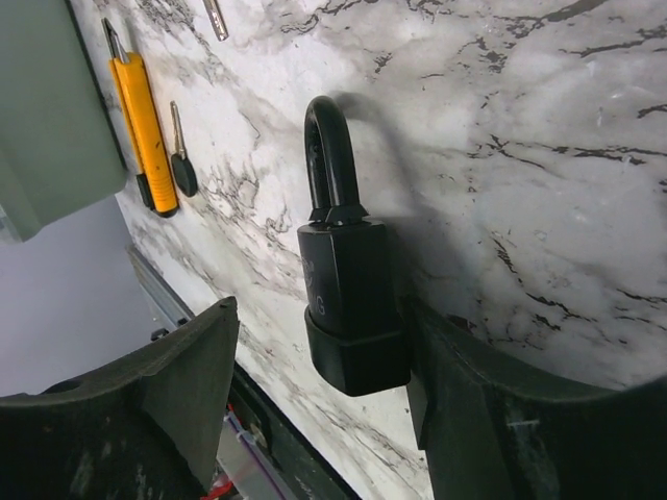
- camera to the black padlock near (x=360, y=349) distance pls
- 126 millimetres
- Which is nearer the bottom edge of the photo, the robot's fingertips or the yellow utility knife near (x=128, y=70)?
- the robot's fingertips
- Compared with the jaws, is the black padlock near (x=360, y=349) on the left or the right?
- right
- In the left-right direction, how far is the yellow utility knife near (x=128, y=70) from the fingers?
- left: 121 millimetres
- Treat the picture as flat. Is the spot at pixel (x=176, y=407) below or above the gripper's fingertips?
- below
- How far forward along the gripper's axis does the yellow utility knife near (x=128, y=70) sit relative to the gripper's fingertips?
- 166 millimetres
